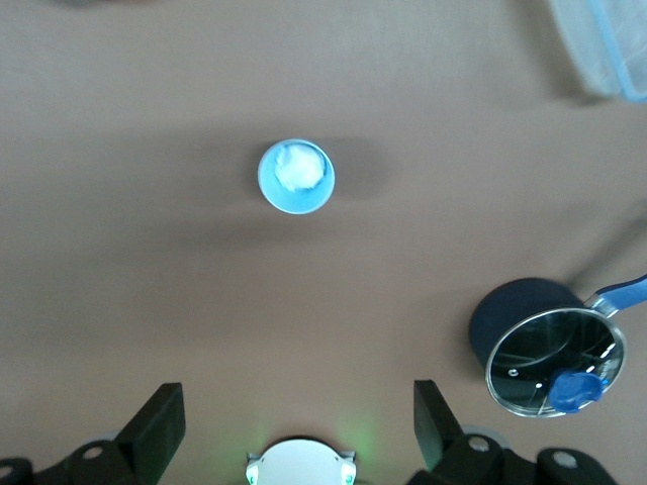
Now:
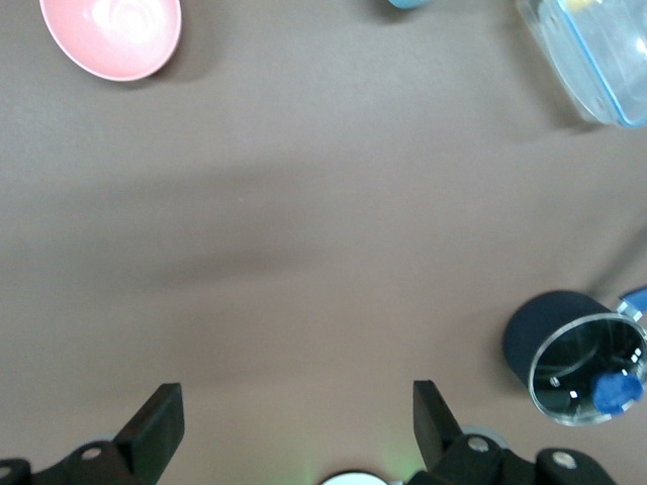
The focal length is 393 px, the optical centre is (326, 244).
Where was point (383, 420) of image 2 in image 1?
[338, 391]
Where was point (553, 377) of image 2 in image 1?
[512, 367]
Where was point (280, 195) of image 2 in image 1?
[240, 145]
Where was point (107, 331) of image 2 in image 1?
[55, 274]
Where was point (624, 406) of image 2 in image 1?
[580, 405]
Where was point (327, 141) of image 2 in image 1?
[294, 89]
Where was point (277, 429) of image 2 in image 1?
[228, 389]
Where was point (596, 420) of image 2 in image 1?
[550, 415]
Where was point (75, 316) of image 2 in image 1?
[21, 255]
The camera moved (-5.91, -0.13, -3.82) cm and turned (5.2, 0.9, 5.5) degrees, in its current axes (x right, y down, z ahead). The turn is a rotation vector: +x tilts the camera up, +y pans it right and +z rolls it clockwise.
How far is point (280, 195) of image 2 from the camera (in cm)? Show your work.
Match in image 1: (240, 145)
Lens distortion: small
Corrected for the turn = (240, 145) rotated by (-5.2, -0.9, -5.5) degrees = (228, 191)
Parallax in x = 228 - 280 = -52 px
Pixels from centre = 228 - 326 = -98 px
Depth = (focal length * move right - pixels from centre * move ahead) / parallax = (393 * (-5.91) - (-98) * (-3.82)) / (-52) = (-2322.63 - 374.36) / (-52) = -2696.99 / (-52) = 51.9 cm
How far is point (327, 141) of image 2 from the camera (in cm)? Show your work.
Match in image 1: (294, 89)
Lens distortion: small
Corrected for the turn = (294, 89) rotated by (-5.2, -0.9, -5.5) degrees = (276, 133)
Parallax in x = 276 - 327 = -51 px
Pixels from centre = 276 - 326 = -50 px
Depth = (focal length * move right - pixels from centre * move ahead) / parallax = (393 * (-5.91) - (-50) * (-3.82)) / (-51) = (-2322.63 - 191) / (-51) = -2513.63 / (-51) = 49.3 cm
